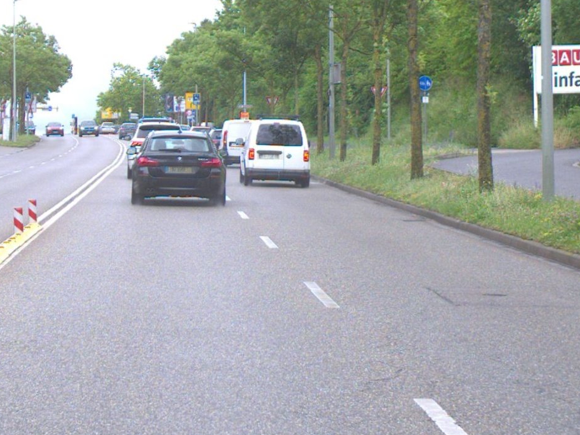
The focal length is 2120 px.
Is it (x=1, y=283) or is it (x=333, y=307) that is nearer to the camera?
(x=333, y=307)

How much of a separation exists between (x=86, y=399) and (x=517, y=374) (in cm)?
318

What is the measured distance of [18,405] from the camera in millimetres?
11491

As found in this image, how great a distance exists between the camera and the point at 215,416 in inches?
449

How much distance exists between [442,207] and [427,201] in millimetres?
2576

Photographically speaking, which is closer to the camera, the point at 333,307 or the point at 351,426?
the point at 351,426

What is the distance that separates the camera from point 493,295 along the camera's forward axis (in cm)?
1962

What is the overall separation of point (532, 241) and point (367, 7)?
122 feet

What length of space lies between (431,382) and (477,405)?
941 millimetres

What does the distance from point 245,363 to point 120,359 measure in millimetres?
838

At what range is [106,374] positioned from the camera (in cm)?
1301

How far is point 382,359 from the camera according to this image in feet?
46.6

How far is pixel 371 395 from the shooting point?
12.2 m

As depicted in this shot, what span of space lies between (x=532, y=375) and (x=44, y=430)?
4.04 meters

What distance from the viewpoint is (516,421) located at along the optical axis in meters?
11.4

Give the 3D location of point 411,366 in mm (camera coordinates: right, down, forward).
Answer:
(790, 956, 13885)

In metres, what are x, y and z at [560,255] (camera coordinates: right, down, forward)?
(3.32, 0.46, 26.28)

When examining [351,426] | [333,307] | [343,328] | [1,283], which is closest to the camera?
[351,426]

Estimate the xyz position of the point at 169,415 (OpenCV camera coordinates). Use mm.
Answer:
(-642, 1048, 11317)

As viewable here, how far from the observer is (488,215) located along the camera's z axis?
3415 centimetres

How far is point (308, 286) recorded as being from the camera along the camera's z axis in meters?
20.3

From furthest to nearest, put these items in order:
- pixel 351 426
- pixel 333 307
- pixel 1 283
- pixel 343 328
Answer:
pixel 1 283 > pixel 333 307 > pixel 343 328 > pixel 351 426
